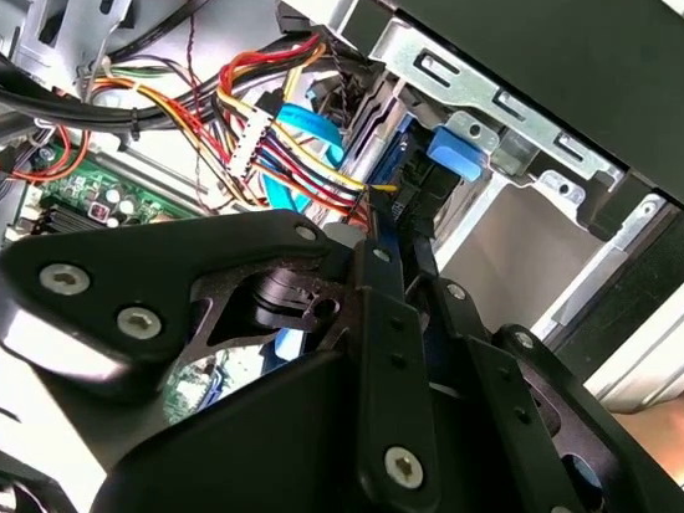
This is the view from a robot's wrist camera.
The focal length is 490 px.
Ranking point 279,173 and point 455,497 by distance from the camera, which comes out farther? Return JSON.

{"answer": "point 279,173"}

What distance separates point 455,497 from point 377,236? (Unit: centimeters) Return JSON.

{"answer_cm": 7.0}

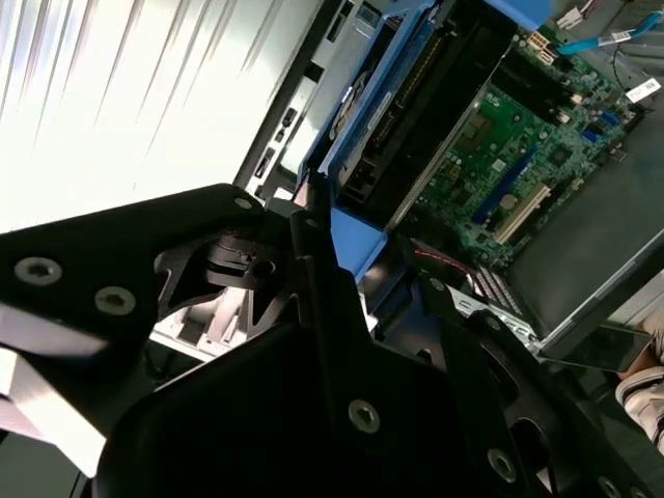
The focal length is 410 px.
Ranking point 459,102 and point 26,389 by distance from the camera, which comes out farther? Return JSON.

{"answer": "point 459,102"}

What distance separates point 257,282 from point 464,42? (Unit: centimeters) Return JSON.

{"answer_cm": 9.5}

